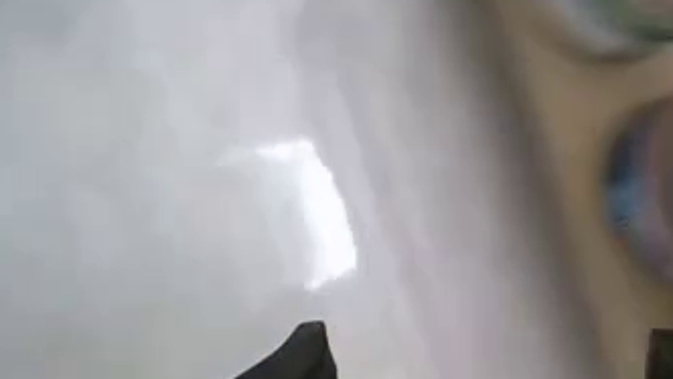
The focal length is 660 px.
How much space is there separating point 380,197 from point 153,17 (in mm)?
113

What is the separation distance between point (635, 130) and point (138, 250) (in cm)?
19.4

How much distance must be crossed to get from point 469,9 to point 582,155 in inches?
3.75

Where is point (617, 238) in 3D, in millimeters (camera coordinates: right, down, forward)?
(112, 19, 247)

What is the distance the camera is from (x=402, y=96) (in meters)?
0.291

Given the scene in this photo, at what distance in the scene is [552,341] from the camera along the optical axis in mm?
291

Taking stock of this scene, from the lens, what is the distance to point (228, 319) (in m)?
0.264

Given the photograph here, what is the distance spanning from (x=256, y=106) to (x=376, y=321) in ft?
0.332

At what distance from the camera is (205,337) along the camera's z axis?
261 mm

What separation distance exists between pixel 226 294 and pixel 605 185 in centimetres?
15.6

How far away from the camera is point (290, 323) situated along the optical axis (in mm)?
269

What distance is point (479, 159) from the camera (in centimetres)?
29.5

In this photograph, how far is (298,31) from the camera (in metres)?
0.285

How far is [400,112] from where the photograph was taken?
0.290m

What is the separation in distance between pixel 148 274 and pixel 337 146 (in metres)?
0.090

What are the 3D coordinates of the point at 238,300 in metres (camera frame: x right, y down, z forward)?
(-0.038, 0.045, 0.266)

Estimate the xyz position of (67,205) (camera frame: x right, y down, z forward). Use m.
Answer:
(-0.096, 0.007, 0.258)

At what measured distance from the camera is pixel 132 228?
262mm
